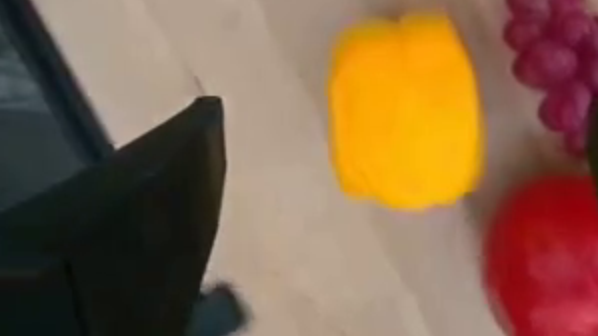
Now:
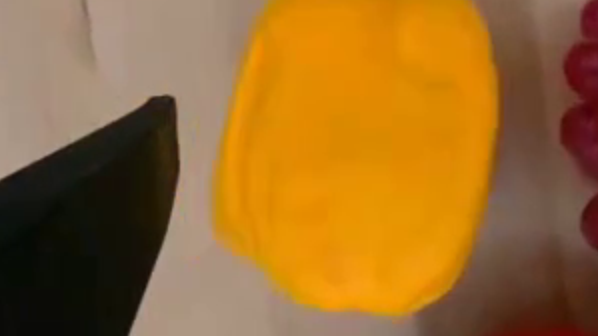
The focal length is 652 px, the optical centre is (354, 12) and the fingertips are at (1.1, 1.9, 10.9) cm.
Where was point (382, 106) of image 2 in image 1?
[414, 94]
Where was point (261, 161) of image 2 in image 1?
[358, 144]
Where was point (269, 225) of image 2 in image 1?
[374, 175]
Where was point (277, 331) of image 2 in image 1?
[377, 226]
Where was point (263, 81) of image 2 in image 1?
[344, 100]
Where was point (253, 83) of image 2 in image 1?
[339, 102]
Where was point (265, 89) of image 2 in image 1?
[347, 104]
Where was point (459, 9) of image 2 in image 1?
[440, 29]
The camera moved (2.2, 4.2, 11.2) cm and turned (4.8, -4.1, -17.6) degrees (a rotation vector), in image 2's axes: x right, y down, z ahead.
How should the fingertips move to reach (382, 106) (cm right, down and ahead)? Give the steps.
Same point in image 1: (414, 94)
Lens distortion: small
Without the rotation = (414, 94) rotated by (-4.8, 4.1, 17.6) degrees = (425, 172)
Shift in y = 172 - 106 = 66 px
Pixels from centre = 172 - 12 = 160 px
Depth = (focal length * move down - pixels from centre * move ahead) / shift = (652 * 4.2 - 160 * 11.2) / 66 = (2738.4 - 1792) / 66 = 946.4 / 66 = 14.3 cm
Right of the camera = (x - centre x) * depth / focal length = (382 - 354) * 14.3 / 652 = 0.6 cm
Down from the camera = (y - centre y) * depth / focal length = (106 - 12) * 14.3 / 652 = 2.1 cm
Offset = (right, down, depth) - fingertips = (0.6, 2.1, 14.3) - (1.1, 1.9, 10.9) = (-0.5, 0.2, 3.4) cm
If I closed now, would that point be between the fingertips? no
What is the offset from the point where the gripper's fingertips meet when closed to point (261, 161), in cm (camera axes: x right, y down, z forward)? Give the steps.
Same point in image 1: (358, 144)
Lens distortion: small
Without the rotation = (358, 144) rotated by (-4.8, 4.1, 17.6) degrees = (355, 203)
Shift in x = 355 - 261 = 94 px
Pixels from centre = 355 - 354 = 1 px
Depth = (focal length * move right - pixels from centre * move ahead) / shift = (652 * 2.2 - 1 * 11.2) / 94 = (1434.4 - 11.2) / 94 = 1423.2 / 94 = 15.1 cm
Right of the camera = (x - centre x) * depth / focal length = (261 - 354) * 15.1 / 652 = -2.2 cm
Down from the camera = (y - centre y) * depth / focal length = (161 - 12) * 15.1 / 652 = 3.5 cm
Offset = (right, down, depth) - fingertips = (-2.2, 3.5, 15.1) - (1.1, 1.9, 10.9) = (-3.3, 1.6, 4.2) cm
If I closed now, would that point be between the fingertips? no
